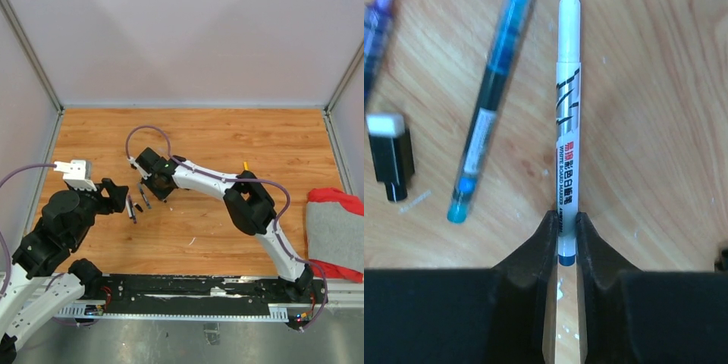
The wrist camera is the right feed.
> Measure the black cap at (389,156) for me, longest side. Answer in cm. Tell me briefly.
Looks like 4.2 cm.
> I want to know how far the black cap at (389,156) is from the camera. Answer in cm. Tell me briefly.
Somewhere near 12.7 cm.
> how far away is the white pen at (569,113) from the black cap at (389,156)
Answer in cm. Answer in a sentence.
That's roughly 8.0 cm.
